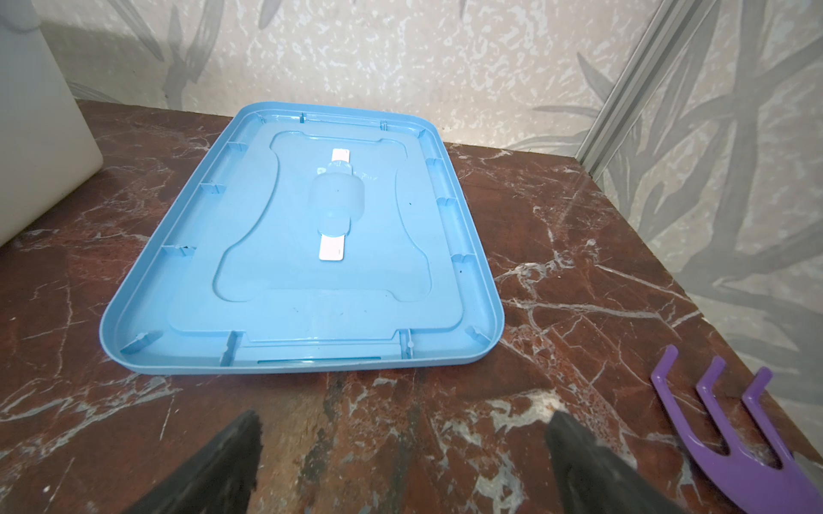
Rotate the picture so its right edge becomes the top. Is the purple rake now above or below the blue lid?
=> above
A person stands across from the camera looking straight at it. To that person, is the purple rake on the right or left side of the blue lid?
=> left
